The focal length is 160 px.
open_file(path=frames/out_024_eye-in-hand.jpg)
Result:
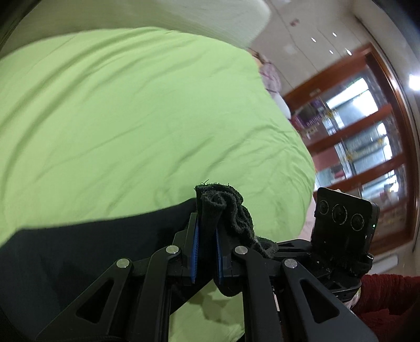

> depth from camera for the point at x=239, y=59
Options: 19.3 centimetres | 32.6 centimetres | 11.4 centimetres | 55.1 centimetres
55.1 centimetres
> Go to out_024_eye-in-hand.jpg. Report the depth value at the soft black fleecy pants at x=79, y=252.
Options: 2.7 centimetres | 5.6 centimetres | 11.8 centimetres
11.8 centimetres
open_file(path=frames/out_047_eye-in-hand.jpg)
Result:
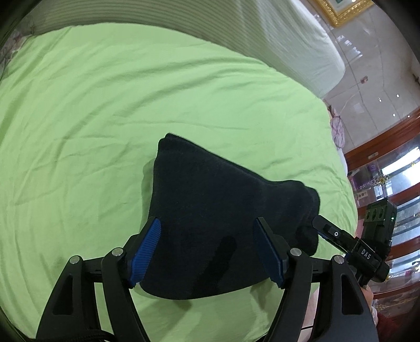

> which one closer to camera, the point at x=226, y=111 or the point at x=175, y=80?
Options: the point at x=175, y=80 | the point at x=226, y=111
the point at x=175, y=80
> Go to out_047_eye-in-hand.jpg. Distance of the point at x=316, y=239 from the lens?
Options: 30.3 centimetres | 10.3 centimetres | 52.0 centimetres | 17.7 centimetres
17.7 centimetres
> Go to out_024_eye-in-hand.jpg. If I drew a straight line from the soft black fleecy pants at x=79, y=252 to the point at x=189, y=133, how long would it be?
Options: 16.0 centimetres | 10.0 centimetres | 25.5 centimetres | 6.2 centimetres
25.5 centimetres
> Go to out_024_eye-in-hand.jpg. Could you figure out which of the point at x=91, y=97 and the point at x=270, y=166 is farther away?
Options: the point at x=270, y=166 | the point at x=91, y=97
the point at x=270, y=166
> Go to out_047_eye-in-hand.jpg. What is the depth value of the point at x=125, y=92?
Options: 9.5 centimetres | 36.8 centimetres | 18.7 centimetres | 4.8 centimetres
18.7 centimetres
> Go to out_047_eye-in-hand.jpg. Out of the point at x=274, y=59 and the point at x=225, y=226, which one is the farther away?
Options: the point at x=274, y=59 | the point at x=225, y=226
the point at x=274, y=59
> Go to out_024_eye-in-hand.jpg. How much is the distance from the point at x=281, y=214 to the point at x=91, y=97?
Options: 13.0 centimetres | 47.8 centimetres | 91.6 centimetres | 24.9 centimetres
47.8 centimetres
